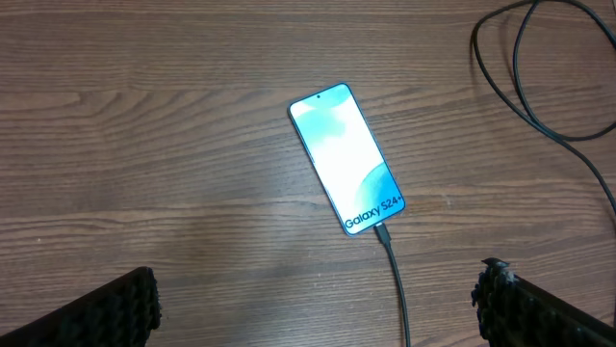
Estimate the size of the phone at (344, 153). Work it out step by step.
Real size ≈ 15.6 cm
Endpoints: (316, 93), (378, 222)
Size in the image = √((378 − 316)² + (222 − 93)²) = 143 px
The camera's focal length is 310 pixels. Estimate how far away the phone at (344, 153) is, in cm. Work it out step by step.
Distance = focal length × real size / size in the image = 310 × 15.6 / 143 = 33.8 cm
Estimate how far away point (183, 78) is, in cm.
33.7
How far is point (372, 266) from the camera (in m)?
0.340
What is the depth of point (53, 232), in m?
0.300
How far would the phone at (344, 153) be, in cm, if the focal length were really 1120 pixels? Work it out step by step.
Distance = focal length × real size / size in the image = 1120 × 15.6 / 143 = 122.2 cm
